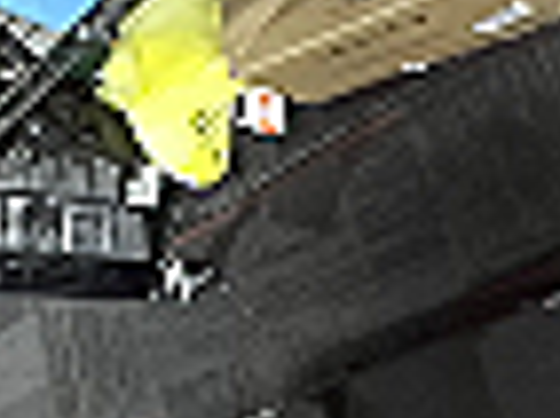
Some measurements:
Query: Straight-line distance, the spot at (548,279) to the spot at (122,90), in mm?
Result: approximately 584 millimetres
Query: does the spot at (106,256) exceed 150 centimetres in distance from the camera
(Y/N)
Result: N
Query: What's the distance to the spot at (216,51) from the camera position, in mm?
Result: approximately 849 millimetres
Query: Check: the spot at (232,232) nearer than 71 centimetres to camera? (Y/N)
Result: N
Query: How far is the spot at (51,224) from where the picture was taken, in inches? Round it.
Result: approximately 36 inches
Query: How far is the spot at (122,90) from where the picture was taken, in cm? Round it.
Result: approximately 85 centimetres
